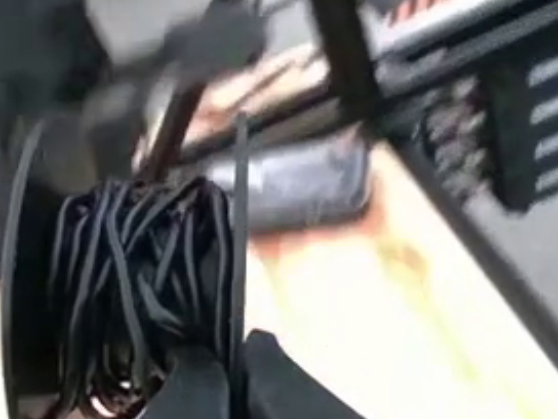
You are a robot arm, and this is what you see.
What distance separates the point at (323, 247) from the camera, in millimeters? 553 mm
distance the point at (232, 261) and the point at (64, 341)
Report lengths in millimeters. 35 mm
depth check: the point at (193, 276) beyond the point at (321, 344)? no
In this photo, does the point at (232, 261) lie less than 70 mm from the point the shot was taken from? no
